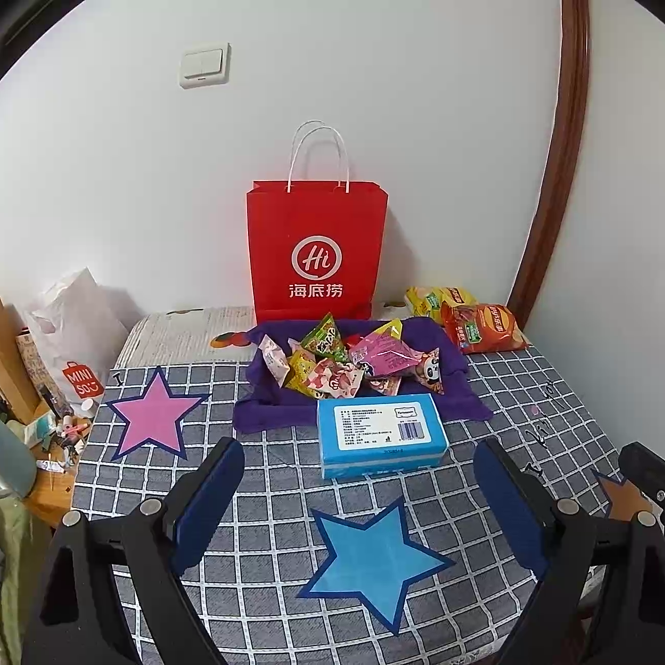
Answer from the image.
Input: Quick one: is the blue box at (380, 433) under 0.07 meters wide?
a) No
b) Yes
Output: a
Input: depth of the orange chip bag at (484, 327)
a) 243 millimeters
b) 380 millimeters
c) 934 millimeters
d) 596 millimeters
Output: d
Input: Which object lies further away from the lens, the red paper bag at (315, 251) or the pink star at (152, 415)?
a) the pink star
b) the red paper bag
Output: b
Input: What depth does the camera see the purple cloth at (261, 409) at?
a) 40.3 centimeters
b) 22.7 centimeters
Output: a
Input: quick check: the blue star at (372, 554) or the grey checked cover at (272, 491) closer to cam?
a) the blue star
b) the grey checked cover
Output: a
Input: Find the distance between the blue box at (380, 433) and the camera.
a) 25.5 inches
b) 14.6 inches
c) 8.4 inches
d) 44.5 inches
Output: b
